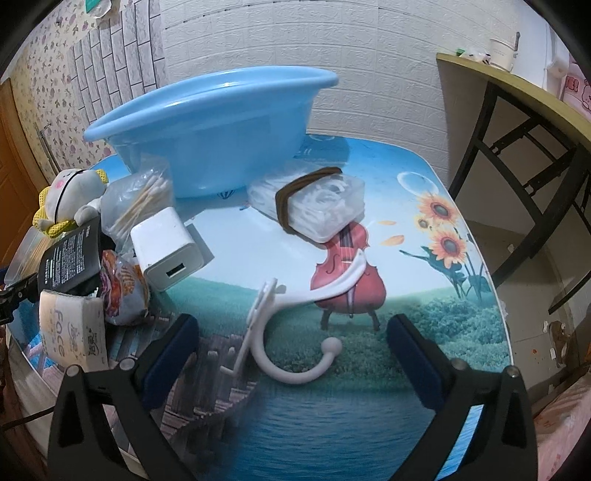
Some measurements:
The point at (194, 221) vs the point at (455, 89): is the first one farther from the camera?
Options: No | Yes
=> No
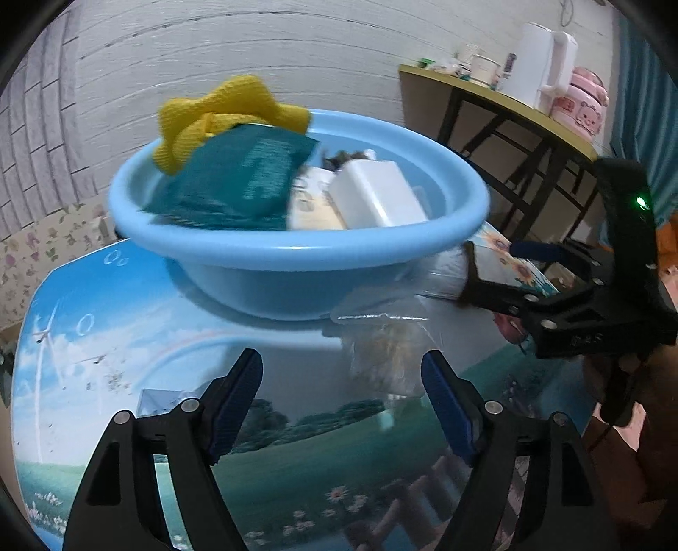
The point at (492, 266) vs the point at (222, 413): is the first one farther from the camera?
Options: Yes | No
=> Yes
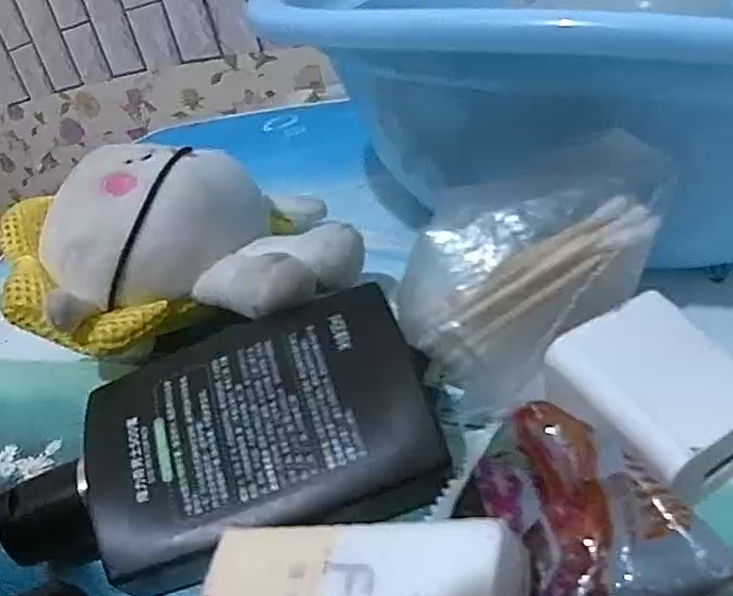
The point at (612, 128) vs the point at (1, 436): is the first one farther from the camera?
Options: Yes | No
=> No
